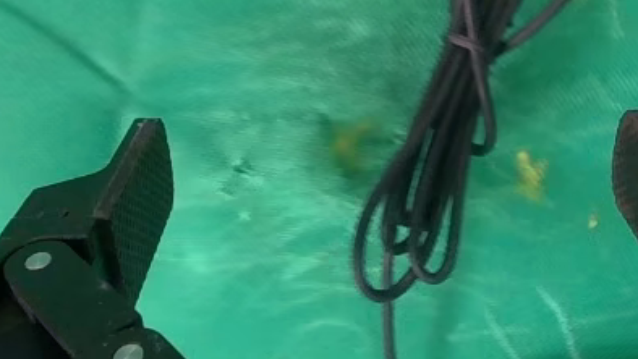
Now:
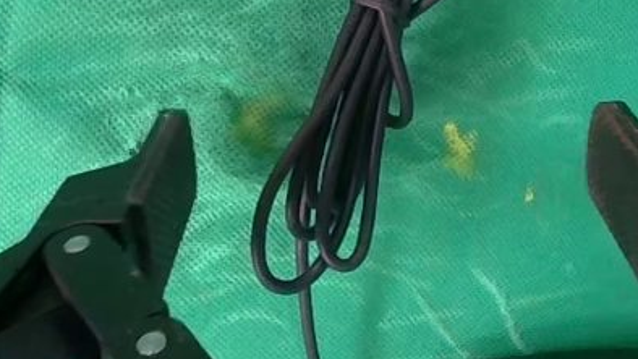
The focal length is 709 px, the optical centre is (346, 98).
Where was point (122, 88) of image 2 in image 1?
[231, 110]
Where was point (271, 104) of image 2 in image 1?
[362, 129]
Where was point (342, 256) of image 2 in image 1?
[430, 270]
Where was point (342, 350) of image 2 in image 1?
[414, 358]
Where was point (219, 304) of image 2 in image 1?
[305, 310]
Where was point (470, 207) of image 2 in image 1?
[538, 230]
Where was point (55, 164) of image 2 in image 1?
hidden
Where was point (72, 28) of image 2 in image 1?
[190, 55]
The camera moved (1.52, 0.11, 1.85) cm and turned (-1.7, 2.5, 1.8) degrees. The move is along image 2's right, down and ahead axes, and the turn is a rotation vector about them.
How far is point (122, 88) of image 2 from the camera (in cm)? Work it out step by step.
Match in image 1: (231, 110)
Lens distortion: small
With the camera's turn undone = (231, 110) rotated by (1.7, -2.5, -1.8) degrees = (199, 93)
Parallax in x = 199 − 122 = 77 px
Pixels from centre = 199 − 346 = -147 px
Depth = (focal length × move right − pixels from centre × move ahead) / parallax = (709 × 1.52 − (-147) × 1.85) / 77 = (1077.68 − (-271.95)) / 77 = 1349.63 / 77 = 17.5 cm
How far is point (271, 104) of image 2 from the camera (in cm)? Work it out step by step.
Match in image 1: (362, 129)
Lens distortion: small
With the camera's turn undone = (362, 129) rotated by (1.7, -2.5, -1.8) degrees = (332, 108)
Parallax in x = 332 − 271 = 61 px
Pixels from centre = 332 − 346 = -14 px
Depth = (focal length × move right − pixels from centre × move ahead) / parallax = (709 × 1.52 − (-14) × 1.85) / 61 = (1077.68 − (-25.9)) / 61 = 1103.58 / 61 = 18.1 cm
